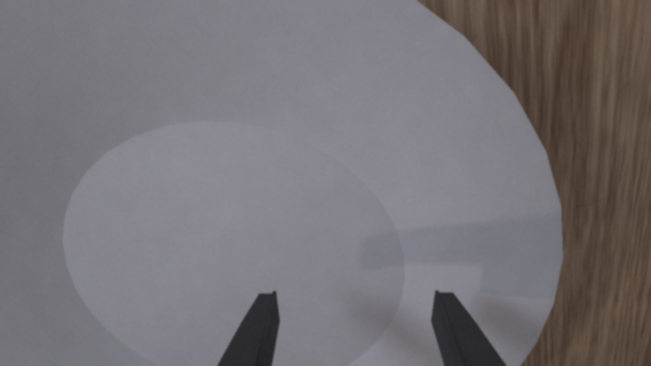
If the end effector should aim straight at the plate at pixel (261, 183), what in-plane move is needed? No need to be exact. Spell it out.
Left: four centimetres, up: four centimetres

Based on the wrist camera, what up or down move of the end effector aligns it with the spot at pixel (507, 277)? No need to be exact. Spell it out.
Up: one centimetre

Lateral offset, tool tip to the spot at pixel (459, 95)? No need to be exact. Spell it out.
Right: three centimetres

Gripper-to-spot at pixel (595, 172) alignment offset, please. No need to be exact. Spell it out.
Right: nine centimetres, up: five centimetres

